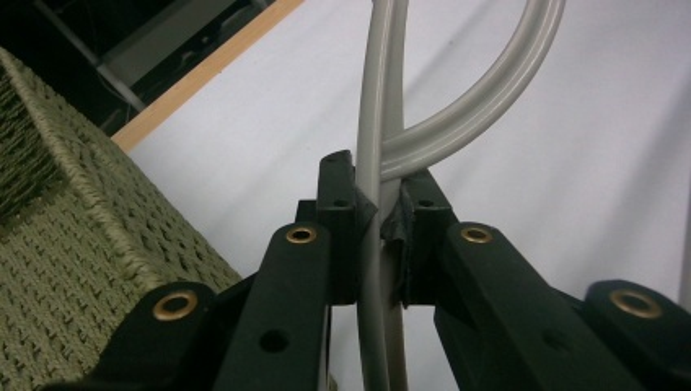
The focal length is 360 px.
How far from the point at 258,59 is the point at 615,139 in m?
0.346

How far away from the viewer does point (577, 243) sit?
18.4 cm

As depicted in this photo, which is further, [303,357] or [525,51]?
[525,51]

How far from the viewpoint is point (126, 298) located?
0.252m

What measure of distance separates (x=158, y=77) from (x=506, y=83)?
69.88 inches

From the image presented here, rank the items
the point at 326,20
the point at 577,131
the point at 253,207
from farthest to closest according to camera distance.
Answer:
the point at 326,20, the point at 253,207, the point at 577,131

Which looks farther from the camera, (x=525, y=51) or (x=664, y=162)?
(x=664, y=162)

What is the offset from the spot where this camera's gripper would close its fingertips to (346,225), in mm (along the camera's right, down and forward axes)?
(-10, 5, -29)

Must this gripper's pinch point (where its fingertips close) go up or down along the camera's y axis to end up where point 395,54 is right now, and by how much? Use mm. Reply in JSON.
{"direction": "up", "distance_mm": 41}

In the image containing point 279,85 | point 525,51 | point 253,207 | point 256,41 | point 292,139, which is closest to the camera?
point 525,51

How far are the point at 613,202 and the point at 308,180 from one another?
192 mm

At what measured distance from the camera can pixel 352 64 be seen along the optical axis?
339mm

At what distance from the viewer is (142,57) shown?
1.435 meters

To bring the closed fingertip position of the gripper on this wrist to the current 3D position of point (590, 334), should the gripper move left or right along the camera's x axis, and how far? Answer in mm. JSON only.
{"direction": "right", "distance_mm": 27}

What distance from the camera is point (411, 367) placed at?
176 millimetres

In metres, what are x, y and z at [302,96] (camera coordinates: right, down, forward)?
(-0.041, -0.093, 0.334)

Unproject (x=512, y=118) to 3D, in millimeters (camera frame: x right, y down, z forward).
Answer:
(115, -54, 244)

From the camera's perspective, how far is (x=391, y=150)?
9.7 cm

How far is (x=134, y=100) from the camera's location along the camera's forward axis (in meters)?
1.437

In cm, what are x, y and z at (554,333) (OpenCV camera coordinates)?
(3.2, 2.1, 5.3)

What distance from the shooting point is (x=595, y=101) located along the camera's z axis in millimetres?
231

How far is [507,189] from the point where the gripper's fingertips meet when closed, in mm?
136

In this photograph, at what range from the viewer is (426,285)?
0.087 meters

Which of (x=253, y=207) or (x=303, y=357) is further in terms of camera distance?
(x=253, y=207)

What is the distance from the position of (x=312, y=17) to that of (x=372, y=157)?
388mm

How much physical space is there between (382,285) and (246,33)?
1.595 ft

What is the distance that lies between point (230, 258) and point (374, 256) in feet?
0.615
